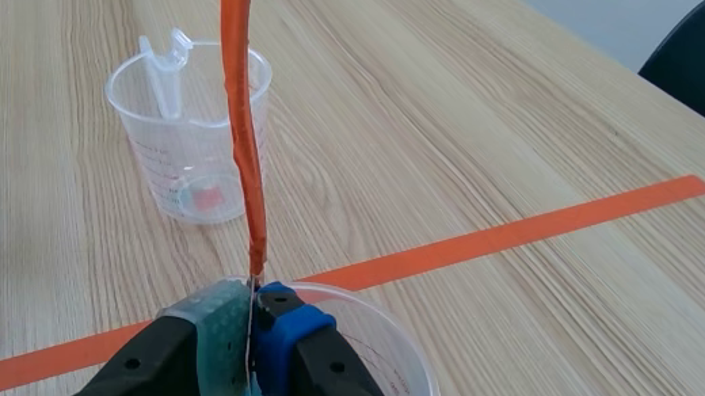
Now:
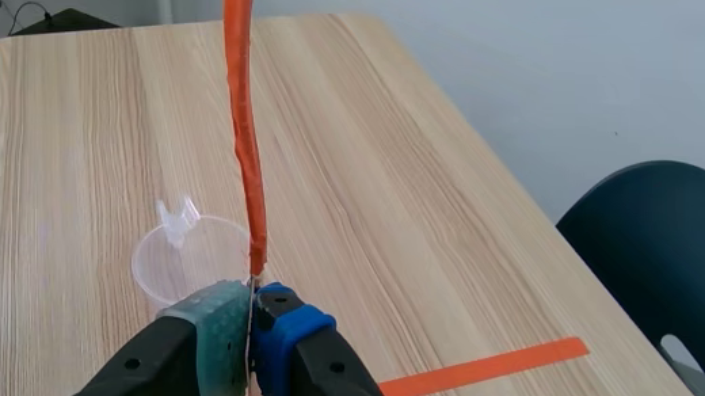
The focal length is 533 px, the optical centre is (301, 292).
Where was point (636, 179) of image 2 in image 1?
out of view
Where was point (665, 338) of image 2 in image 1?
out of view
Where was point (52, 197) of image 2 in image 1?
[24, 92]
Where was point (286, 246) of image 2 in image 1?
[306, 113]
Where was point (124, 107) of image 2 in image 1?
[107, 9]
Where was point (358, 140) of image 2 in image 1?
[379, 14]
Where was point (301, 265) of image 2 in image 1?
[327, 129]
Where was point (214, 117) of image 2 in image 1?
[211, 8]
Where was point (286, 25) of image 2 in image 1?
out of view
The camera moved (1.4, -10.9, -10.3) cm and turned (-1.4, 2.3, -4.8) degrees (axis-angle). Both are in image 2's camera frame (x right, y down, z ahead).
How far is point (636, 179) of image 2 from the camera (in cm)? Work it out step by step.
Match in image 1: out of view, so can't triangulate
Estimated depth ≈ 56.1 cm
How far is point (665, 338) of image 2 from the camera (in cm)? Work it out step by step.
Match in image 1: out of view, so can't triangulate
Estimated depth ≈ 55.0 cm
